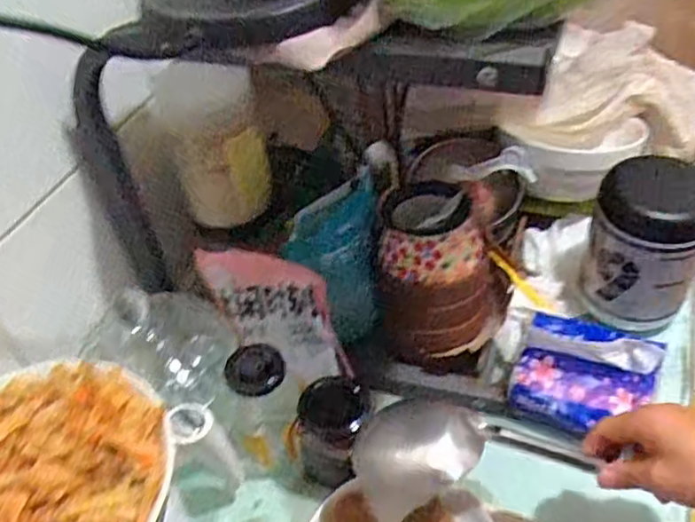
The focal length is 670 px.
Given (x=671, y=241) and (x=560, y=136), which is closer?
(x=671, y=241)

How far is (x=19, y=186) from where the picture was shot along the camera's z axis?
0.548m

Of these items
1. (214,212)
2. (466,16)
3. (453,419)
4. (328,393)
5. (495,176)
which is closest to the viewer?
(466,16)

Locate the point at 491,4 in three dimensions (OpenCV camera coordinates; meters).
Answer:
(0.078, -0.139, 0.365)

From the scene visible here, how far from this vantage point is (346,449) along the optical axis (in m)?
0.539

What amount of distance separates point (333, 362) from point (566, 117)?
391 mm

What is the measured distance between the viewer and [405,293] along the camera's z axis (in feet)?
1.963

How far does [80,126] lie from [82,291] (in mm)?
154

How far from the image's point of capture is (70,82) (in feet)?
1.667

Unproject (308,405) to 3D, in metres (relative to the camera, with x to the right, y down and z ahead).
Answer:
(-0.031, 0.117, 0.544)

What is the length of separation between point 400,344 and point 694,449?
0.272 m

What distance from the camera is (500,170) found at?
709 millimetres

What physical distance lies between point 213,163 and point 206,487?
0.283 m

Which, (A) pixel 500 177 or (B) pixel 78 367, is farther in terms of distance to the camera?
(A) pixel 500 177

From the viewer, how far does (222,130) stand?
0.557 metres

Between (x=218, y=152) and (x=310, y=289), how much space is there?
0.143 m

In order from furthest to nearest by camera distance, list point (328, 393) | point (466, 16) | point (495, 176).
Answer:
point (495, 176) > point (328, 393) > point (466, 16)

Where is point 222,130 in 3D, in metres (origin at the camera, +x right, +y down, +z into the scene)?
(-0.104, -0.108, 0.557)

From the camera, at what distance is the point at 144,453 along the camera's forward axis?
42.2cm

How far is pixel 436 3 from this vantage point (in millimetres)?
366

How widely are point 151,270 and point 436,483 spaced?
1.110 feet

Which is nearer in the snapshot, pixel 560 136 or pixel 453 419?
pixel 453 419

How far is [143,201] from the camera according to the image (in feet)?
1.957
